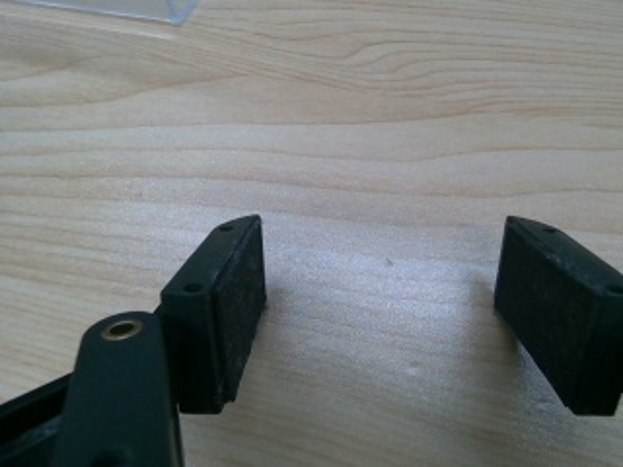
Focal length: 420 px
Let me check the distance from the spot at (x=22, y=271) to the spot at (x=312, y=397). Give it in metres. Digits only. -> 0.085
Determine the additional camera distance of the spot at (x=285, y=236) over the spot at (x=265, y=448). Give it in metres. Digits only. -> 0.025
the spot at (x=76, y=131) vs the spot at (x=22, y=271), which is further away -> spot at (x=76, y=131)
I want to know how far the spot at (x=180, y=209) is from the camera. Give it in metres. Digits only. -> 0.125
